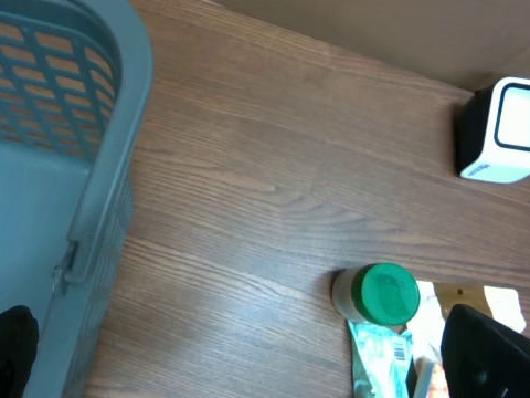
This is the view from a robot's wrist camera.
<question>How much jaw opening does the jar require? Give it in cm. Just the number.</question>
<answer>6.0</answer>
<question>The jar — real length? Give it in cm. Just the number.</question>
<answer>9.8</answer>
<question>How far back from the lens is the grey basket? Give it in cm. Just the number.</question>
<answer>28.8</answer>
